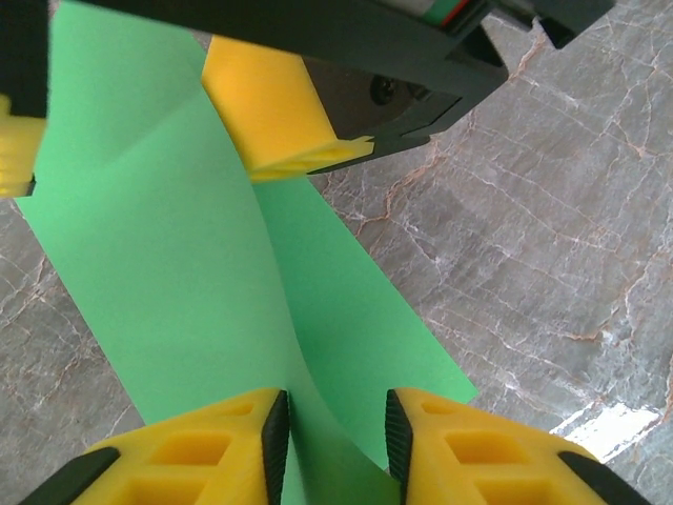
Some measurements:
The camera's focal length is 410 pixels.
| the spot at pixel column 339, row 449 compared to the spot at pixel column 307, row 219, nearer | the spot at pixel column 339, row 449 |
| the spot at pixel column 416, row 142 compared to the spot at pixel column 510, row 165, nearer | the spot at pixel column 416, row 142 |
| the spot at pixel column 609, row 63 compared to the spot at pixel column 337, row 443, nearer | the spot at pixel column 337, row 443 |
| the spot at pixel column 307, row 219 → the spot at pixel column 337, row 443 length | 8.0 centimeters |
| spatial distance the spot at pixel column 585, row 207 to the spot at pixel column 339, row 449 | 11.8 centimeters |
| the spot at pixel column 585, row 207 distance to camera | 14.4 centimeters |
